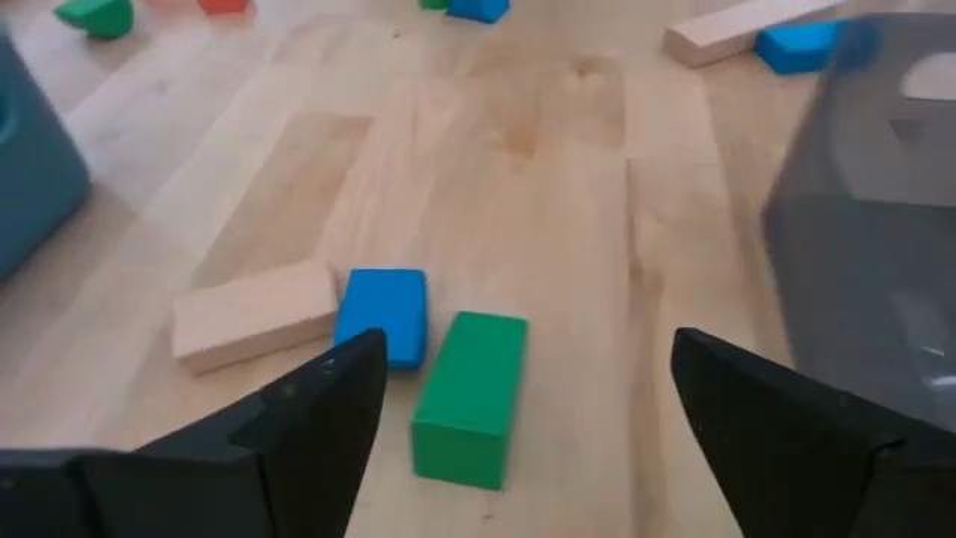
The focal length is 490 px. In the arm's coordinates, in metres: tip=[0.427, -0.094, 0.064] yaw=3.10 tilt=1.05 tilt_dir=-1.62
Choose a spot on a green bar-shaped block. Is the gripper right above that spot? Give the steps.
Green bar-shaped block: pixel (471, 396)
Where the gripper would land: (515, 438)
Offset right in the picture ≈ -0.013 m
Offset up in the picture ≈ 0.011 m
Picture right, in the arm's axes = (cos(yaw), sin(yaw)) = (cos(3.10), sin(3.10)) = (-0.999, 0.042)
Picture up, in the arm's axes = (-sin(yaw), cos(yaw)) = (-0.042, -0.999)
Move = offset right * picture right + offset up * picture up = -0.013 * (-0.999, 0.042) + 0.011 * (-0.042, -0.999) = (0.013, -0.012) m
Target = tip + move = (0.427, -0.094) + (0.013, -0.012) = (0.440, -0.106) m
Length of the move = sqrt(0.013^2 + (-0.012)^2) = 0.018 m
Lined up (within 0.02 m)? 0.018 < 0.02, so yes
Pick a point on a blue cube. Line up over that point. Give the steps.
Blue cube: pixel (380, 313)
Where the gripper would land: (515, 438)
Offset right in the picture ≈ -0.046 m
Offset up in the picture ≈ 0.043 m
Picture right, in the arm's axes = (cos(yaw), sin(yaw)) = (cos(3.10), sin(3.10)) = (-0.999, 0.042)
Picture up, in the arm's axes = (-sin(yaw), cos(yaw)) = (-0.042, -0.999)
Move = offset right * picture right + offset up * picture up = -0.046 * (-0.999, 0.042) + 0.043 * (-0.042, -0.999) = (0.044, -0.045) m
Target = tip + move = (0.427, -0.094) + (0.044, -0.045) = (0.471, -0.139) m
Length of the move = sqrt(0.044^2 + (-0.045)^2) = 0.063 m
Lined up already (within 0.02 m)? 0.063 >= 0.02, so no
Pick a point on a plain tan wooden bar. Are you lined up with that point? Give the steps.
Plain tan wooden bar: pixel (251, 316)
Where the gripper would land: (515, 438)
Offset right in the picture ≈ -0.096 m
Offset up in the picture ≈ 0.048 m
Picture right, in the arm's axes = (cos(yaw), sin(yaw)) = (cos(3.10), sin(3.10)) = (-0.999, 0.042)
Picture up, in the arm's axes = (-sin(yaw), cos(yaw)) = (-0.042, -0.999)
Move = offset right * picture right + offset up * picture up = -0.096 * (-0.999, 0.042) + 0.048 * (-0.042, -0.999) = (0.094, -0.052) m
Target = tip + move = (0.427, -0.094) + (0.094, -0.052) = (0.521, -0.146) m
Length of the move = sqrt(0.094^2 + (-0.052)^2) = 0.107 m
Lined up (within 0.02 m)? 0.107 >= 0.02, so no
